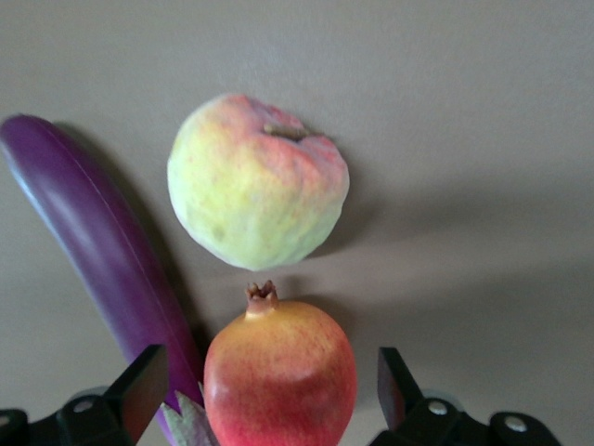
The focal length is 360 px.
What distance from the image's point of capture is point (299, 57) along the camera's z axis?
188 millimetres

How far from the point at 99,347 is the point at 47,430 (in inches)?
6.05

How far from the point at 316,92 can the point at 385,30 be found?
45 millimetres

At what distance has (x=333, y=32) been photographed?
0.600ft

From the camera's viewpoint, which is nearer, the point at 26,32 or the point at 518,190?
the point at 518,190

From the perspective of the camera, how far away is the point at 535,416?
195mm

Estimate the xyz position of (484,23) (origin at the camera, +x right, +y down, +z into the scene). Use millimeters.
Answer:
(88, -96, 170)

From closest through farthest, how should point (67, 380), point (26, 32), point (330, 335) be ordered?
point (330, 335)
point (26, 32)
point (67, 380)

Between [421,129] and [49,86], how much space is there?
22.0 centimetres

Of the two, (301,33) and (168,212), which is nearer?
(301,33)

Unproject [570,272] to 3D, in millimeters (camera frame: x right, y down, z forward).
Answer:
(138, 24, 181)

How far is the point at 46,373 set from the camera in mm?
252

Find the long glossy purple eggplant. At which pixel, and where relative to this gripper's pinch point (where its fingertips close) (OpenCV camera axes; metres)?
(97,242), offset (-0.098, -0.050, 0.028)

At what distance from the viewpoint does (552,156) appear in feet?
0.570

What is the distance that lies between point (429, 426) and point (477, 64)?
16.2 cm

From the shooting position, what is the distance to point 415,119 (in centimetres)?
18.3

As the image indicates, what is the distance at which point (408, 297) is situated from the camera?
0.198m

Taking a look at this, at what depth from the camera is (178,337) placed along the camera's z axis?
0.204 m
